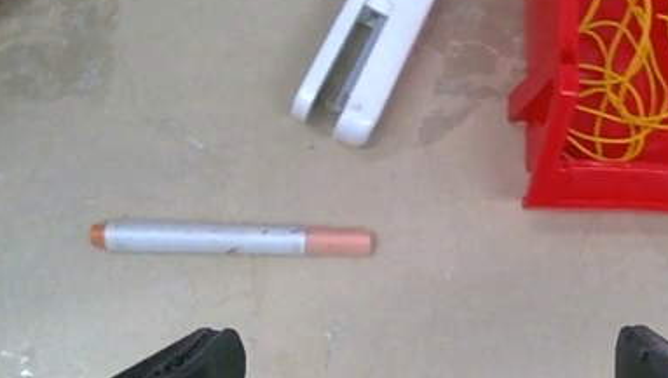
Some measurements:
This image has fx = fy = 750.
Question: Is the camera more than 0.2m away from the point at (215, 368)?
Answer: No.

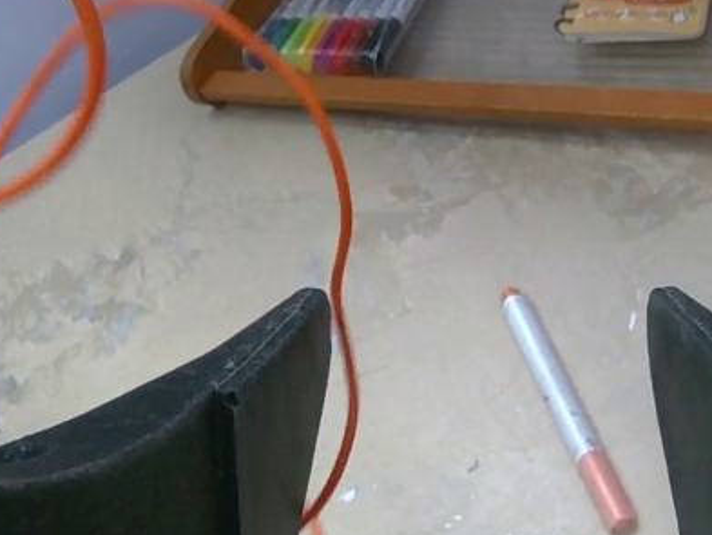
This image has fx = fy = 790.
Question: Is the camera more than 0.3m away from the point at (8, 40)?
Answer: Yes.

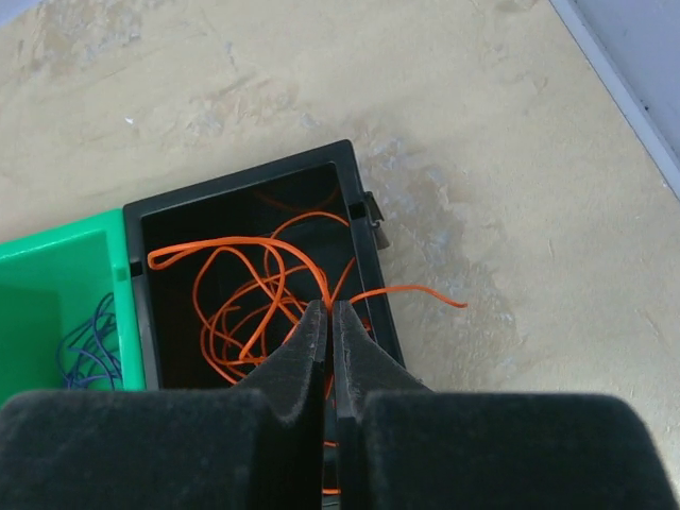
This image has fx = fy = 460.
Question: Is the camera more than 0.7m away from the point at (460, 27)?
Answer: No.

